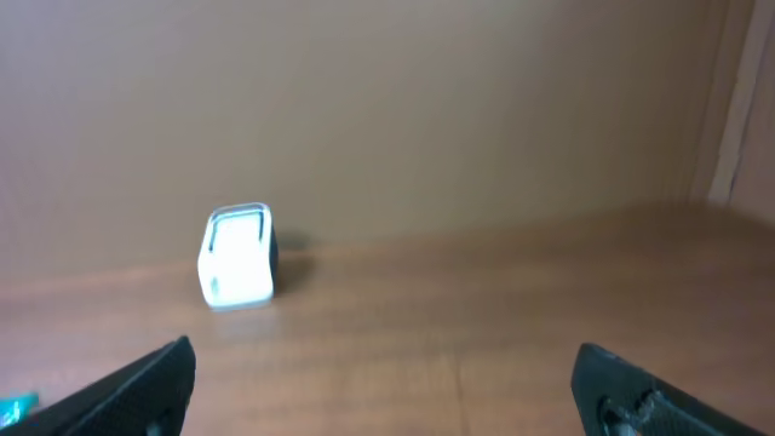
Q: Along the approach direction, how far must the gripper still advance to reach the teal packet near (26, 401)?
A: Looking down the gripper's axis, the fingertips are behind the teal packet near (26, 401) by 0.183 metres.
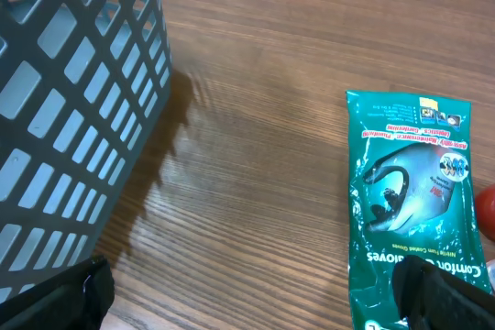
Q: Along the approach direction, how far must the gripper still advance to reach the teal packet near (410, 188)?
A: Looking down the gripper's axis, the fingertips are behind the teal packet near (410, 188) by 0.190 metres.
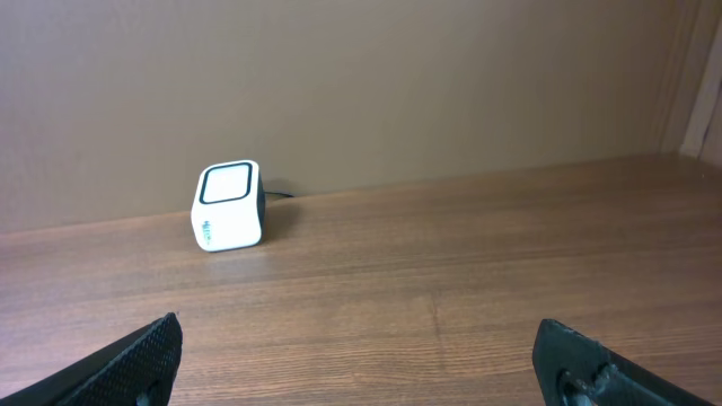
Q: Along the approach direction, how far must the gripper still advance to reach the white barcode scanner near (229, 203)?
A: Looking down the gripper's axis, the fingertips are behind the white barcode scanner near (229, 203) by 0.371 metres.
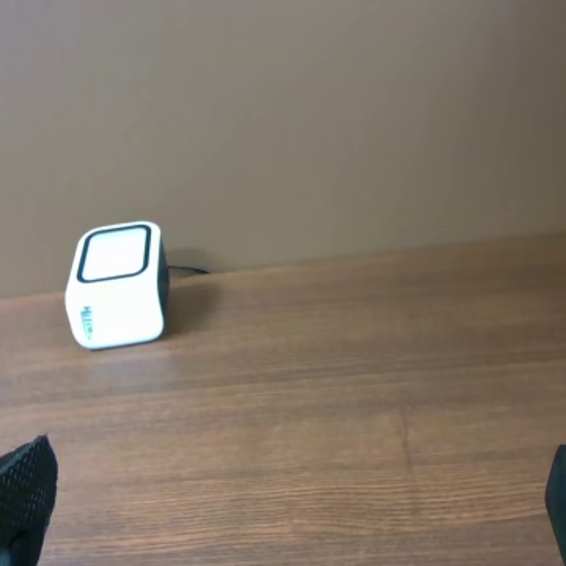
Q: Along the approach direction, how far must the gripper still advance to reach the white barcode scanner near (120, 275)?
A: Looking down the gripper's axis, the fingertips are behind the white barcode scanner near (120, 275) by 0.379 metres.
